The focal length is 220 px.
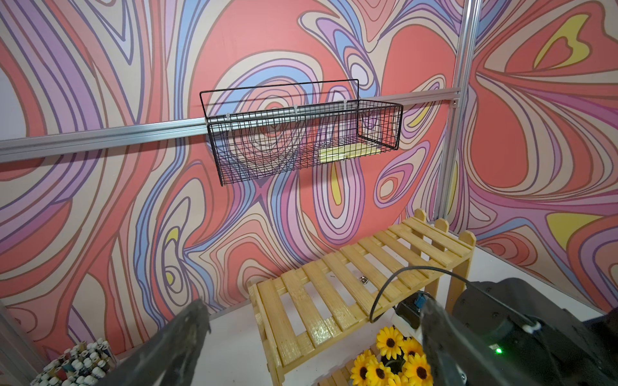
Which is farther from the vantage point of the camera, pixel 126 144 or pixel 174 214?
pixel 174 214

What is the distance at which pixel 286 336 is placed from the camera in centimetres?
20.8

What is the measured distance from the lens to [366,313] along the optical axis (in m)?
0.22

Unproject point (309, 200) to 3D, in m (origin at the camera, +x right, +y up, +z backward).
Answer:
(-0.001, -0.028, -0.637)

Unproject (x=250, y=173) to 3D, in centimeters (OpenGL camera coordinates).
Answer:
(-14.9, 3.8, -53.5)

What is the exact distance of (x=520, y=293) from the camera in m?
0.19

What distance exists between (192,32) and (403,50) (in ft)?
1.78

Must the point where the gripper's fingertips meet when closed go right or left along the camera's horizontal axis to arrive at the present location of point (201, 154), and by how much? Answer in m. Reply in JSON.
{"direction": "left", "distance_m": 0.245}

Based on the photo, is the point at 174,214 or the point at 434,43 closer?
the point at 174,214

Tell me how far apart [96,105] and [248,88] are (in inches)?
10.68

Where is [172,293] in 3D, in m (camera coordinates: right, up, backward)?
(-0.341, -0.239, -0.532)

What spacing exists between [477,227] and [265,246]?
74.1 centimetres

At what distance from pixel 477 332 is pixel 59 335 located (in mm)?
742

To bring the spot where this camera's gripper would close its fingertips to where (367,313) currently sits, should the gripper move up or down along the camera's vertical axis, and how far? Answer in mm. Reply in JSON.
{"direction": "down", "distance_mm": 69}

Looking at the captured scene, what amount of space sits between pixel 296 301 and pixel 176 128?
38.4 cm

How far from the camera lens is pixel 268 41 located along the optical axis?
18.75 inches

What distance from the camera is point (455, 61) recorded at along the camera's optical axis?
69.7cm

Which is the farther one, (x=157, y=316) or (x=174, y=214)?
(x=157, y=316)

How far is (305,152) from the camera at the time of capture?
0.58 metres

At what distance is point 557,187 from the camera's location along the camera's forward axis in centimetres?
55.7

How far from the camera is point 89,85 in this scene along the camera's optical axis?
0.37 metres

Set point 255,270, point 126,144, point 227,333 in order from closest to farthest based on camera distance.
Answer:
point 126,144 < point 227,333 < point 255,270

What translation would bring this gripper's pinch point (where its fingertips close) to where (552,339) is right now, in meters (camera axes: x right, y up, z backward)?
(0.187, -0.058, -0.071)

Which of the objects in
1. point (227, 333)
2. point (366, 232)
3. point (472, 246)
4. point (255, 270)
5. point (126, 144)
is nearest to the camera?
point (472, 246)

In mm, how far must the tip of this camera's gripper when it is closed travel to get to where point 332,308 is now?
154

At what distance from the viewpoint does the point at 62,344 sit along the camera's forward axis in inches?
18.04

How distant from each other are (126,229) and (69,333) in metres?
0.24
